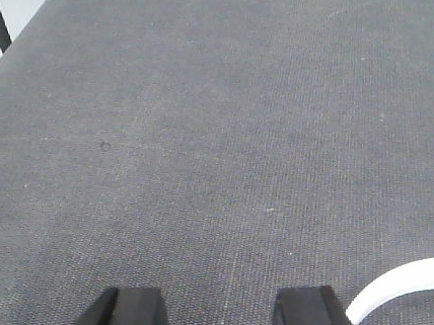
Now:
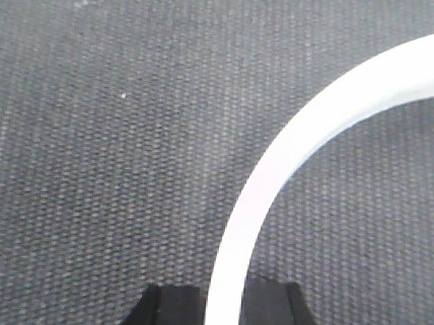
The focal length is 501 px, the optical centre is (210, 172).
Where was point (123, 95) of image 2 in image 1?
[290, 253]
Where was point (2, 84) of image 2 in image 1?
[233, 242]
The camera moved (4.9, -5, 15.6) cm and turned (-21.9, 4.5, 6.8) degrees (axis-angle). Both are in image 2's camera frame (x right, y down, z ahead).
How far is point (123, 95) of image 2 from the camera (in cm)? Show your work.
Same point in image 1: (290, 253)
Lens distortion: small
Without the rotation = (290, 253) rotated by (21.9, -4.5, -6.8) degrees = (248, 52)
Shift in x = 248 - 123 = 125 px
Pixels from centre = 248 - 210 = 38 px
Depth = (focal length * move right - pixels from centre * move ahead) / shift = (501 * 4.9 - 38 * 15.6) / 125 = (2454.9 - 592.8) / 125 = 1862.1 / 125 = 14.9 cm
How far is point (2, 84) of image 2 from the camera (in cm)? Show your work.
Same point in image 1: (233, 242)
Lens distortion: small
Without the rotation = (233, 242) rotated by (21.9, -4.5, -6.8) degrees = (190, 47)
Shift in x = 190 - 2 = 188 px
Pixels from centre = 190 - 210 = -20 px
Depth = (focal length * move right - pixels from centre * move ahead) / shift = (501 * 4.9 - (-20) * 15.6) / 188 = (2454.9 - (-312)) / 188 = 2766.9 / 188 = 14.7 cm
